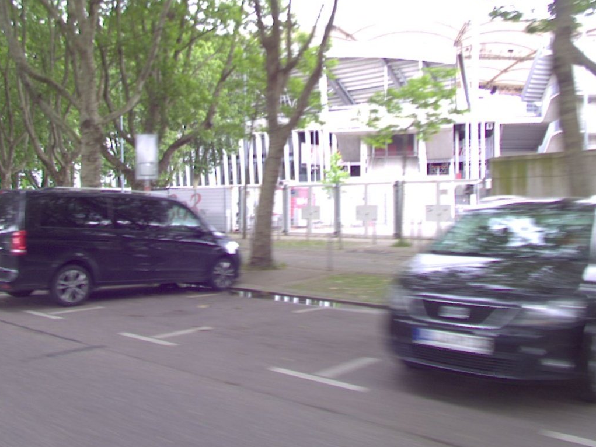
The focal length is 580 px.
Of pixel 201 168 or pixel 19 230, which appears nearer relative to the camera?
pixel 19 230

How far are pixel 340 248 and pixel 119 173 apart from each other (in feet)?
44.3

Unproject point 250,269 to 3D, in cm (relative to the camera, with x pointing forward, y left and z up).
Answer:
(1387, 114, -108)

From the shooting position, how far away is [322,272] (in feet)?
45.4

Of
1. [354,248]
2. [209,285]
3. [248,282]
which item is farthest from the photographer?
[354,248]

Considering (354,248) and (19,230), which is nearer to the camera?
(19,230)

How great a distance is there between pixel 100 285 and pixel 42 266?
1.12 metres

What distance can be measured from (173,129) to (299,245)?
27.9 feet

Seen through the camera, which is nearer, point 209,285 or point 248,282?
point 209,285

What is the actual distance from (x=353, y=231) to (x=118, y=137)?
12.2 metres

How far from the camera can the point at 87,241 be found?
9.42 m

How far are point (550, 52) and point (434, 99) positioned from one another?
8676 mm

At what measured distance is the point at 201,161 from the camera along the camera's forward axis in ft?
256

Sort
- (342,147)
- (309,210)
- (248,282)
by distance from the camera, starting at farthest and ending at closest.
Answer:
(342,147) > (309,210) > (248,282)

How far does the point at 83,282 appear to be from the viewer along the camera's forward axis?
9362 millimetres

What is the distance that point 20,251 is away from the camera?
8553 millimetres

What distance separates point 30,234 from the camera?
8641 mm

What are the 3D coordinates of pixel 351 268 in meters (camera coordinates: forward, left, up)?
(14.73, -1.32, -1.07)

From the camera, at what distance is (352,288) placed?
11.8 metres

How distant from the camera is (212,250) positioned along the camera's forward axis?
11.6 metres

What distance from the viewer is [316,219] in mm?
28659

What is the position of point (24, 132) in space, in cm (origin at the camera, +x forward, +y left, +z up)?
(3728, 1811, 582)

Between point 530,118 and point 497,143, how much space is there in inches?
201
